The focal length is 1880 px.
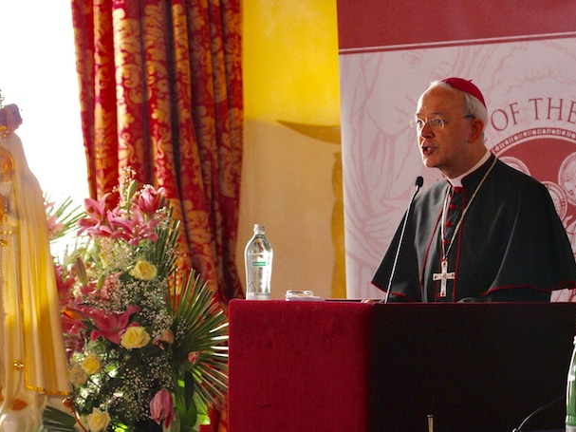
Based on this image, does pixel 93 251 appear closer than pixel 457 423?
No

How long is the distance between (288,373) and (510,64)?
12.4ft

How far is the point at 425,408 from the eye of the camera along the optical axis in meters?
4.47

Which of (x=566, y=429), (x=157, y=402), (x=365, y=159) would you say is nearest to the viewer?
(x=566, y=429)

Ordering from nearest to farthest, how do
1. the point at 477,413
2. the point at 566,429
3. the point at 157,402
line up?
the point at 566,429, the point at 477,413, the point at 157,402

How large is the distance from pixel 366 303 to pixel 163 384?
195 cm

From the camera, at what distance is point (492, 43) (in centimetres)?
830

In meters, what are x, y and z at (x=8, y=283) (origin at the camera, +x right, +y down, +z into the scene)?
(-0.85, 0.20, 5.67)

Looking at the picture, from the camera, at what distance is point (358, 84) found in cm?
855

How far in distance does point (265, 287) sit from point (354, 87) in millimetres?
993

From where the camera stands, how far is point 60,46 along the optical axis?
365 inches

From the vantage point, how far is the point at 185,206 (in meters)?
9.16

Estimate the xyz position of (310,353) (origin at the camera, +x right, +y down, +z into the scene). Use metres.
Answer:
(0.06, 0.34, 4.67)

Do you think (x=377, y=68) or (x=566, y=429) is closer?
(x=566, y=429)

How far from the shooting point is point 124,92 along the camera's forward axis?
29.4 ft

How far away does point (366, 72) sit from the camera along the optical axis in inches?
336

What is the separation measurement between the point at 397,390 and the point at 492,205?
209cm

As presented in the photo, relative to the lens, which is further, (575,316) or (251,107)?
(251,107)

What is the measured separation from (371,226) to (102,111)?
1.49 meters

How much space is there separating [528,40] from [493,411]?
383 cm

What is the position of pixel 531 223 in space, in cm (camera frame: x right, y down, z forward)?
(79, 2, 611)

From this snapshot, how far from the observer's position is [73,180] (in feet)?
30.3

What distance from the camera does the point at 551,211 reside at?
244 inches
